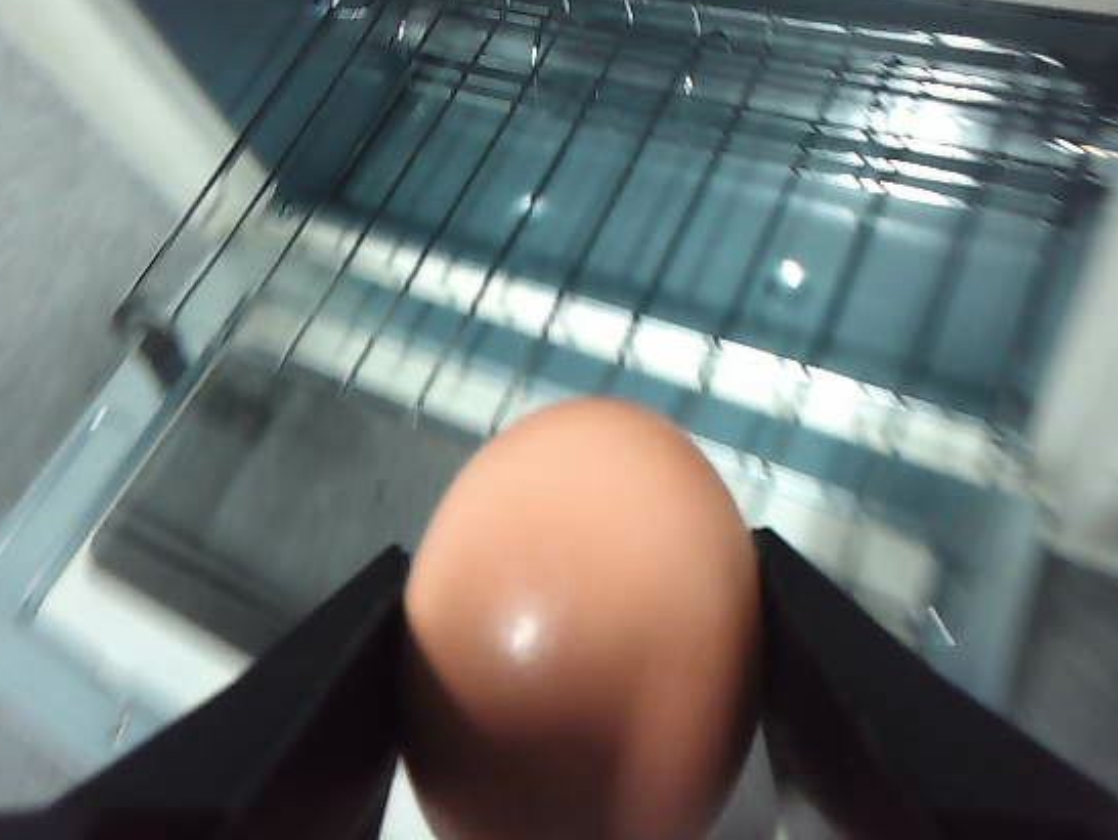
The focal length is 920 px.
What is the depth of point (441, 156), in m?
0.369
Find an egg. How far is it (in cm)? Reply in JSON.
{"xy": [580, 675], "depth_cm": 9.0}
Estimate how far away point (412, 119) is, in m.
0.379
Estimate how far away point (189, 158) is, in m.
0.298
